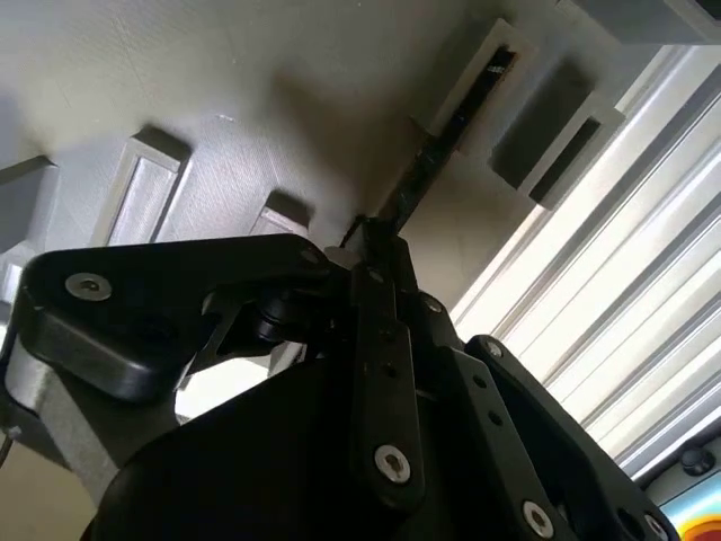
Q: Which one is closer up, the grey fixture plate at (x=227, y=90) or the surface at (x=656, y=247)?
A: the grey fixture plate at (x=227, y=90)
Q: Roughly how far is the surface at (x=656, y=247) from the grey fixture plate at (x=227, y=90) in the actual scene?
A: 0.182 meters
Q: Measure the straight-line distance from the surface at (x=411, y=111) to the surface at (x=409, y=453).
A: 0.117 meters
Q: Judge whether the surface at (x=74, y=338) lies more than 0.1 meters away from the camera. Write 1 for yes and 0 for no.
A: 0
